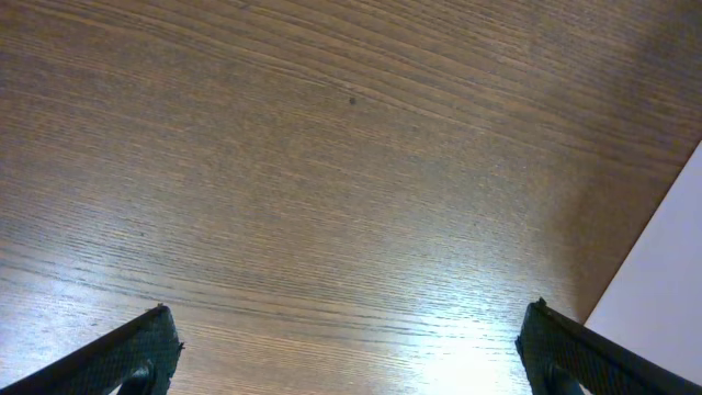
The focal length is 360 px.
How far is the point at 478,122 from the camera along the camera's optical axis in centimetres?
21.7

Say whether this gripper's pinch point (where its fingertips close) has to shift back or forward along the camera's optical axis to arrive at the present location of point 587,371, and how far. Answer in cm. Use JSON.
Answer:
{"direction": "back", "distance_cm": 2.6}

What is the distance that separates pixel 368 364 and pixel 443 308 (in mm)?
72

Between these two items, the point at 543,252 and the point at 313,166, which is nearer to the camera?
the point at 313,166

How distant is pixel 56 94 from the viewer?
194mm

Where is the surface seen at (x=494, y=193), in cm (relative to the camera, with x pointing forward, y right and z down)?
(23.3, 9.3, -0.3)

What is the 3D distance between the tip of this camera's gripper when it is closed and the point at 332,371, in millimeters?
199

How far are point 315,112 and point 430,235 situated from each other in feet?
0.36

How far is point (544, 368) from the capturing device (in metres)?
0.08

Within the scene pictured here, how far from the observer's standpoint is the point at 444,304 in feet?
0.84

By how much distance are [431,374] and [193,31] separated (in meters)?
0.28

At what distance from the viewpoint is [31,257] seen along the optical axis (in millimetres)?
221

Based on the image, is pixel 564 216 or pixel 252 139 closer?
pixel 252 139

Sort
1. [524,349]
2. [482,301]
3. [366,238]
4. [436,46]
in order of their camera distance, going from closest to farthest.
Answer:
[524,349] < [436,46] < [366,238] < [482,301]

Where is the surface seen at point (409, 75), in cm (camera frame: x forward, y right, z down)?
(20.5, 3.3, -7.1)

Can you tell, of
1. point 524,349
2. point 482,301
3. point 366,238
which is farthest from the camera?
point 482,301

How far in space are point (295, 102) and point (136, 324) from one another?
5.94 inches

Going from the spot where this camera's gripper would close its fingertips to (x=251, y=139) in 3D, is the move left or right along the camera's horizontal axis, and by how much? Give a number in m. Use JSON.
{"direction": "left", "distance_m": 0.058}

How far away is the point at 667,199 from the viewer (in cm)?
23.4

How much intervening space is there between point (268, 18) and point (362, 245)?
0.478 feet

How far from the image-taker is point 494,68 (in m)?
0.21

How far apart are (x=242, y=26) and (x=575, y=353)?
0.660 feet

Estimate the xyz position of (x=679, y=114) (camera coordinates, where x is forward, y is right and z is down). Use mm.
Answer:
(226, 210, -54)

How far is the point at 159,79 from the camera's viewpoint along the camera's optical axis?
0.20 m

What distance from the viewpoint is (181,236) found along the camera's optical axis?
8.87 inches

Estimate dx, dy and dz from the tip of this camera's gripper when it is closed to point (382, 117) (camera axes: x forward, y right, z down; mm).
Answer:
(117, 19, -81)
